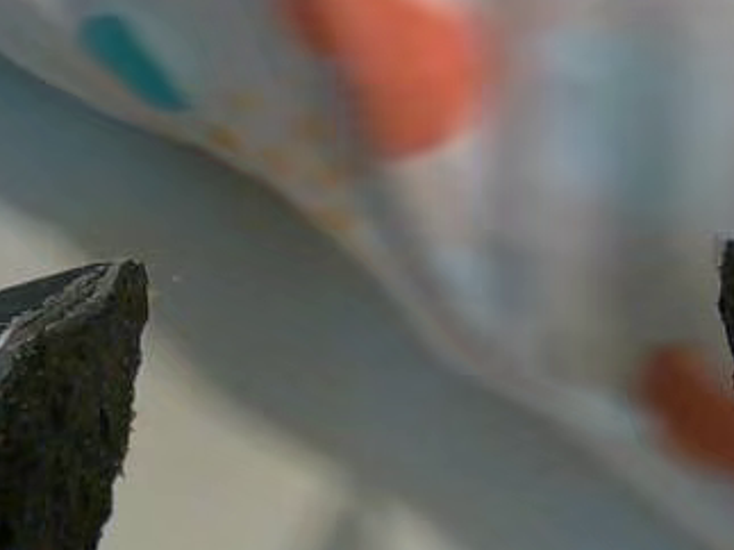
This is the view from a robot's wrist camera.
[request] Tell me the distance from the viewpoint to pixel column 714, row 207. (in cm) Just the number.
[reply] 12.3
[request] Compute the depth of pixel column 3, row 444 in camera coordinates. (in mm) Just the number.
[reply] 72
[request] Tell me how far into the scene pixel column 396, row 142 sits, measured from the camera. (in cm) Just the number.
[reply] 13.7
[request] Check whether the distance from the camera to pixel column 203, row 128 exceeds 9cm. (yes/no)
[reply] yes
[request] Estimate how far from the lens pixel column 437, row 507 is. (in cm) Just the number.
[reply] 21.1
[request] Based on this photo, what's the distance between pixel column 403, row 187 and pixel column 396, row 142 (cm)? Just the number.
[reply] 0.8
